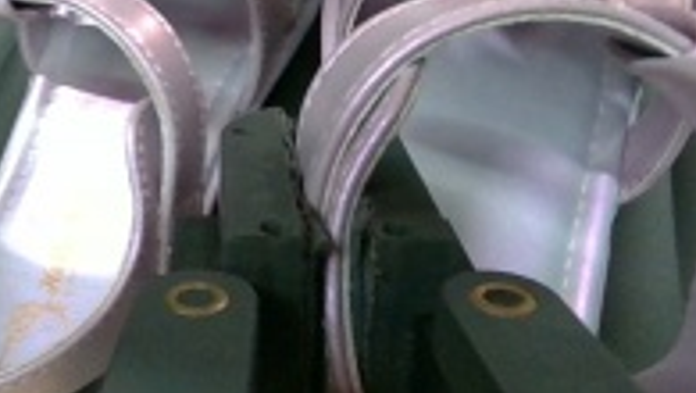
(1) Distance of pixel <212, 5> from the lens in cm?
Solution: 17.6 centimetres
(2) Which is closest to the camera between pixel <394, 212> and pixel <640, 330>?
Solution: pixel <394, 212>
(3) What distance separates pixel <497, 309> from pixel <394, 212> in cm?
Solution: 1.8 centimetres
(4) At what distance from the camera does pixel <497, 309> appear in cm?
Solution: 7.6 centimetres
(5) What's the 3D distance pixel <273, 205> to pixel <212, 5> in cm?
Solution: 10.1 centimetres
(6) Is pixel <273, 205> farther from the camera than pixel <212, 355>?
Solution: yes
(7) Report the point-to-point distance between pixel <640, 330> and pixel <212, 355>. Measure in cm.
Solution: 12.3 centimetres
